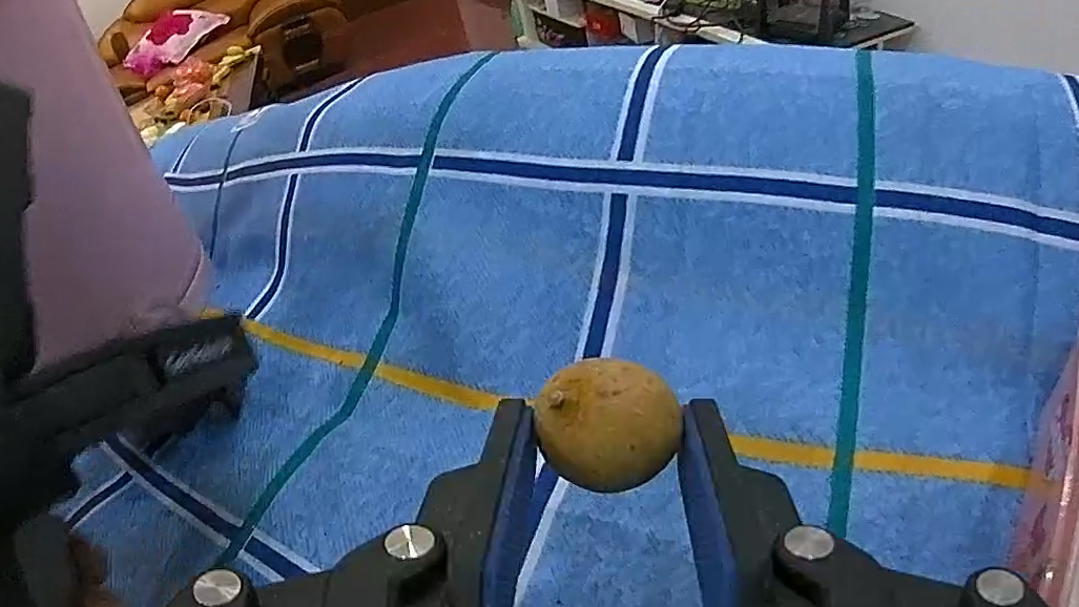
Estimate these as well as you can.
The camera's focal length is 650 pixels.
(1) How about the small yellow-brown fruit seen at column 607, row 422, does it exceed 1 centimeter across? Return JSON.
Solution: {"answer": true}
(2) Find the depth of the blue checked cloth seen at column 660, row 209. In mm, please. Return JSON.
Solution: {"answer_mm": 206}
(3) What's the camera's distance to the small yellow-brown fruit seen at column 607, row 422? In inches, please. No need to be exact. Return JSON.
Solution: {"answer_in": 4}
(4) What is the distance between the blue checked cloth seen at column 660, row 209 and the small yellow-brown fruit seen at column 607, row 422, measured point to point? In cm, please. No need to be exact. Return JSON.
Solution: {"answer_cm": 11}
